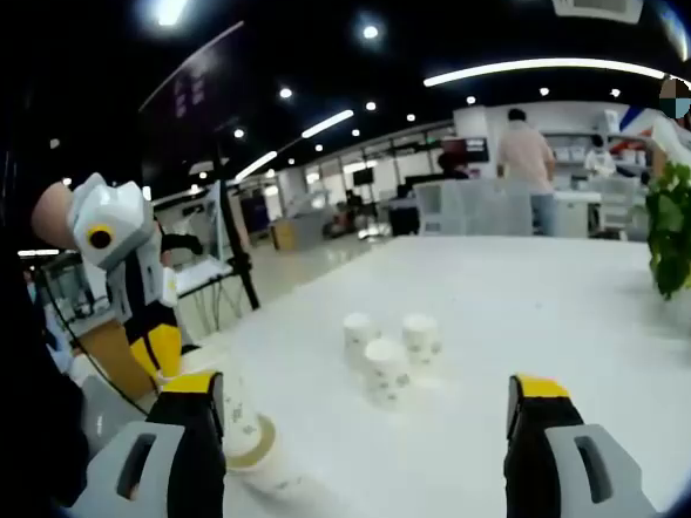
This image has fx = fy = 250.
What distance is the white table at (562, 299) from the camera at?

37.5 centimeters

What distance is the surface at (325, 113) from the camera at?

424.4 centimeters

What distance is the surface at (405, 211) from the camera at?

445.6 centimeters

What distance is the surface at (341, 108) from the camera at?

418.1 centimeters

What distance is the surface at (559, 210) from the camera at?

180.1 centimeters

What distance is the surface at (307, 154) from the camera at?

560.8 centimeters

